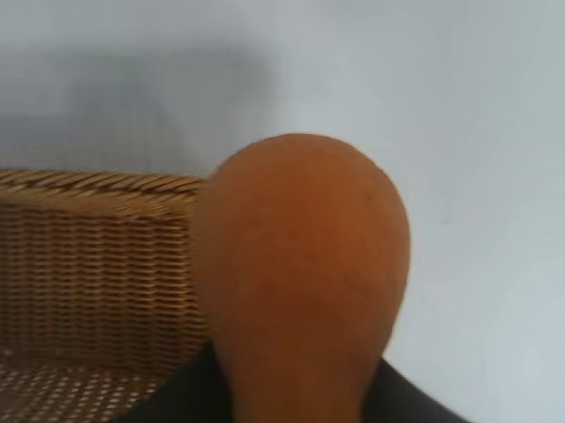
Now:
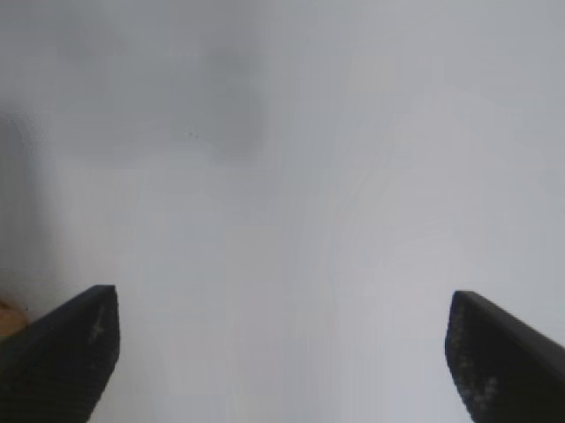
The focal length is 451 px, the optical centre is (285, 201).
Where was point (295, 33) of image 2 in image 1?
out of view
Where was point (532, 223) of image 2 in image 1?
out of view
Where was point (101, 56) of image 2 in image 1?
[355, 16]
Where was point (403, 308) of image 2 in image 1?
out of view
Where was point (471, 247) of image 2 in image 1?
out of view
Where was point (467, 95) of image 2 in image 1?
out of view
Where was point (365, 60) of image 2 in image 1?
out of view
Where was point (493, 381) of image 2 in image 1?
on the gripper
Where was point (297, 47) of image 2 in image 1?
out of view
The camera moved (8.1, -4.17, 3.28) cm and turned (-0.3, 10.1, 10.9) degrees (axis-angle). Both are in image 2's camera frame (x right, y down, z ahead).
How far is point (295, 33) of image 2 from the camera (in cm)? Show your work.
Match in image 1: out of view, so can't triangulate
Estimated depth ≈ 28.3 cm
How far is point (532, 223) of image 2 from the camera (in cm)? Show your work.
Match in image 1: out of view, so can't triangulate
Estimated depth ≈ 29.1 cm
